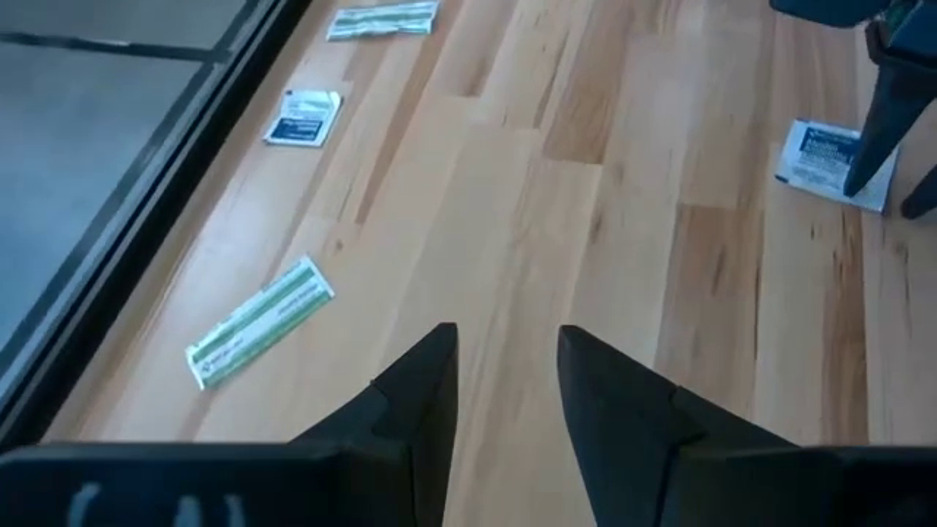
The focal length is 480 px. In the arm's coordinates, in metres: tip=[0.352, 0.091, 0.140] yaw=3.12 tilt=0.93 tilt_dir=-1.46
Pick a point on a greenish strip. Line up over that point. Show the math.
Greenish strip: pixel (308, 275)
Going straight down, the gripper lands at: (546, 462)
Gap right in the picture ≈ -0.134 m
Gap up in the picture ≈ 0.111 m
Picture right, in the arm's axes = (cos(yaw), sin(yaw)) = (cos(3.12), sin(3.12)) = (-1.000, 0.022)
Picture up, in the arm's axes = (-sin(yaw), cos(yaw)) = (-0.022, -1.000)
Move = gap right × picture right + gap up × picture up = -0.134 × (-1.000, 0.022) + 0.111 × (-0.022, -1.000) = (0.132, -0.114) m
New position = tip + move = (0.352, 0.091) + (0.132, -0.114) = (0.484, -0.023) m
Length of the move = √(0.132² + (-0.114)²) = 0.174 m
Lined up to begin with (within 0.02 m)? 0.174 ≥ 0.02, so no
